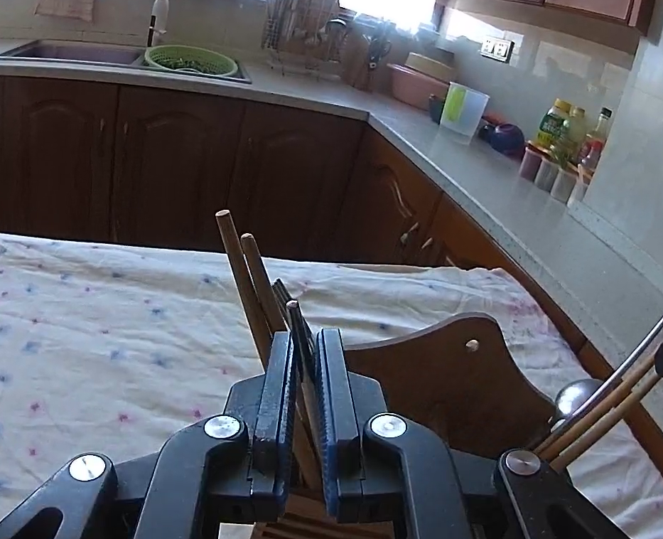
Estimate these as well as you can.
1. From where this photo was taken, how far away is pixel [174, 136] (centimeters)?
approximately 109.1 cm
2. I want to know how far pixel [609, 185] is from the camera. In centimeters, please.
approximately 79.3 cm
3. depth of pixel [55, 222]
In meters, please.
approximately 1.118 m
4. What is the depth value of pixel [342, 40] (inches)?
approximately 55.0 in
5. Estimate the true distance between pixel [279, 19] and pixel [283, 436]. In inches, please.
approximately 58.7 in
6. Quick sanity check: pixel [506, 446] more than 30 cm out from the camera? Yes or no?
no
